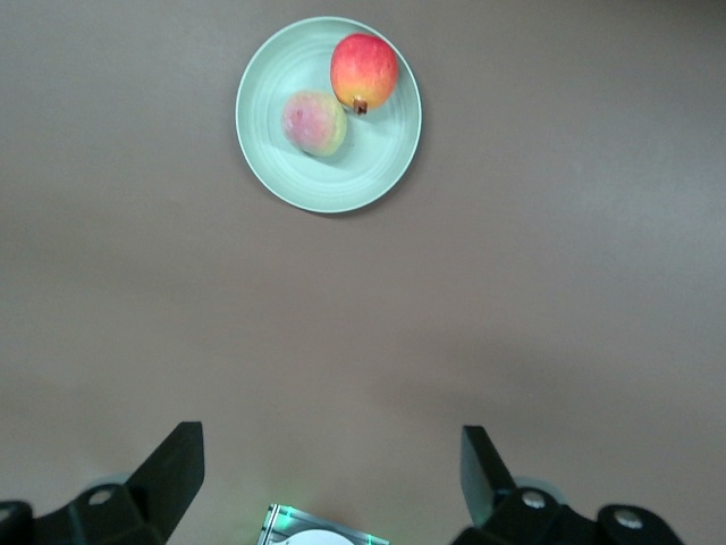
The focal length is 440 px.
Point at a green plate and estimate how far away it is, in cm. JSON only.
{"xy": [342, 182], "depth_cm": 56.1}
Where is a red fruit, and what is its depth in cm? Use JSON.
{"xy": [364, 65], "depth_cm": 47.1}
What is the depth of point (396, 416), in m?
0.624
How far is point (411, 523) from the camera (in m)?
0.656
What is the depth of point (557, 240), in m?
0.565
